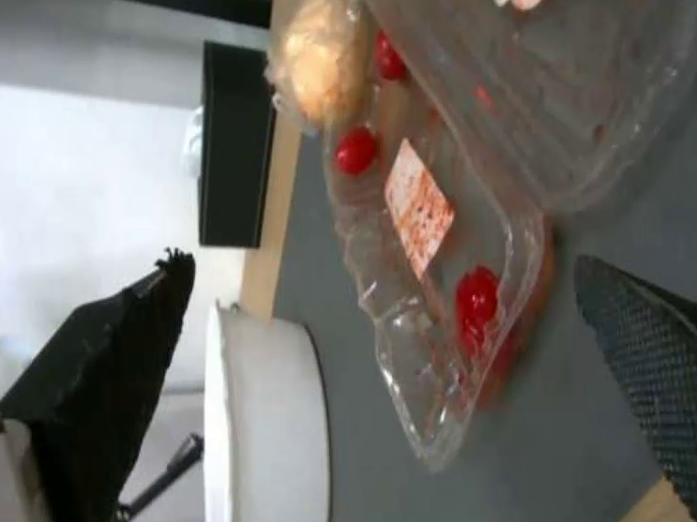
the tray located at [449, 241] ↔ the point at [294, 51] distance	17.6 cm.
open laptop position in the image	Not in this picture.
